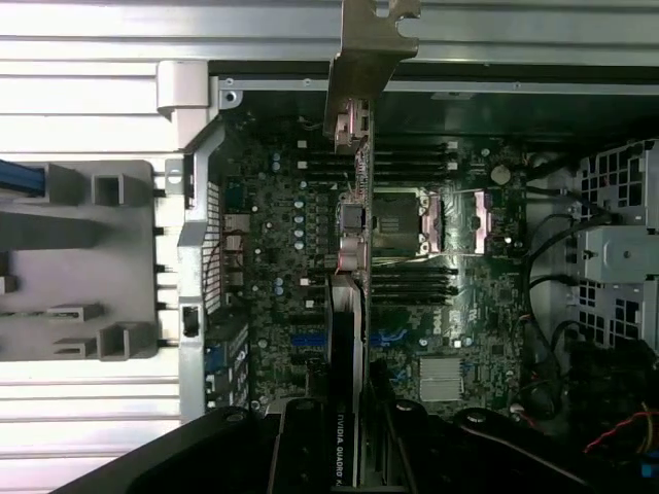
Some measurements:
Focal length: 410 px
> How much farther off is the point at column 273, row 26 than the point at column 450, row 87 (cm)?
approx. 16.3 centimetres
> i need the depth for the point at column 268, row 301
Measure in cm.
approx. 41.3 centimetres
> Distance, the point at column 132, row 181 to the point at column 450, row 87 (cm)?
approx. 30.8 centimetres
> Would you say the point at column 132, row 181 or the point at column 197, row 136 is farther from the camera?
the point at column 132, row 181
